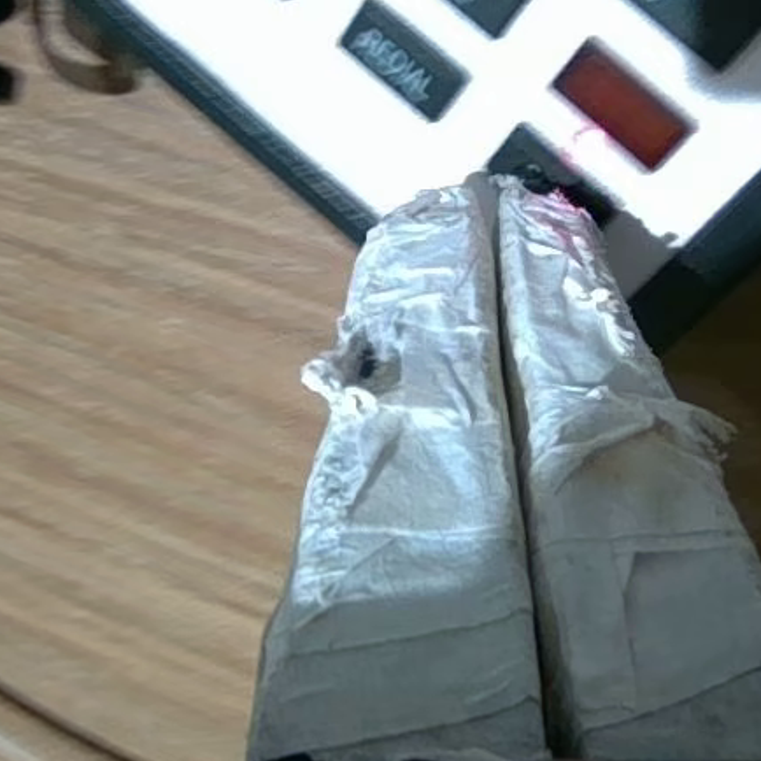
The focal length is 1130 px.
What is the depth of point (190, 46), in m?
0.13
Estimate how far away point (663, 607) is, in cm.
7.9
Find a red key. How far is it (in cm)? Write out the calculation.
Pixel: (623, 102)
Edge pixels: (570, 62), (674, 151)
Size in pixels = sqrt((674 - 570)**2 + (151 - 62)**2) = 137 px
Actual size ~ 1.4 cm
Distance from the camera = focal length * actual size / size in pixels = 1130 * 1.4 / 137 = 11.5 cm
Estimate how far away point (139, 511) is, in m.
0.20
